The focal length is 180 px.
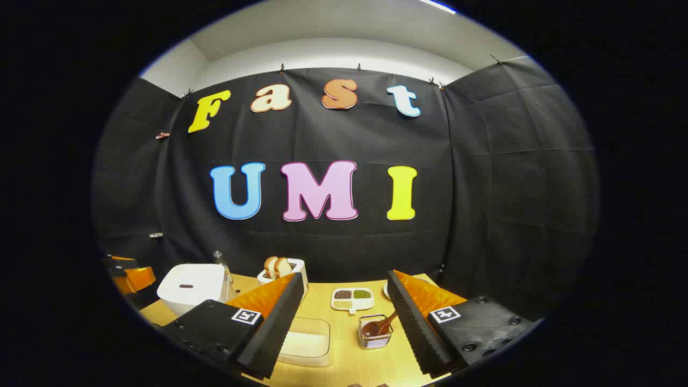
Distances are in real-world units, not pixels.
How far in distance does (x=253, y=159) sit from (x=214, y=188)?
275 millimetres

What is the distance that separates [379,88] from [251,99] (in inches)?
30.62

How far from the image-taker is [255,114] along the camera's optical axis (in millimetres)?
723

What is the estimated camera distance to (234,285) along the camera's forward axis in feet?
1.858

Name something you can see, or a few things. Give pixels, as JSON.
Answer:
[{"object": "holder", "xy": [375, 332]}, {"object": "cooker", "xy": [191, 287]}]

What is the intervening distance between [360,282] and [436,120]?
1166 millimetres

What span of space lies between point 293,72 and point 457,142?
3.765ft

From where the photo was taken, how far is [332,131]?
806 millimetres

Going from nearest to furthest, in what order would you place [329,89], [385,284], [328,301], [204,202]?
[328,301]
[385,284]
[204,202]
[329,89]

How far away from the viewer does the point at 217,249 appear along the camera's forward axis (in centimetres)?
68.7

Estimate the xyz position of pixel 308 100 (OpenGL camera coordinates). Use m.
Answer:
(-0.203, 0.601, -0.783)

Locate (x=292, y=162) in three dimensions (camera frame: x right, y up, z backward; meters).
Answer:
(-0.252, 0.190, -0.770)

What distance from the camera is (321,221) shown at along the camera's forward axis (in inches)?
30.99

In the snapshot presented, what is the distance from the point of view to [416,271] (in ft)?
2.803

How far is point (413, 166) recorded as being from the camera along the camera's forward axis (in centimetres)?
86.4

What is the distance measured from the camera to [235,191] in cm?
71.7

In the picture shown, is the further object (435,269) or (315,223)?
(435,269)

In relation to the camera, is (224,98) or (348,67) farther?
(348,67)
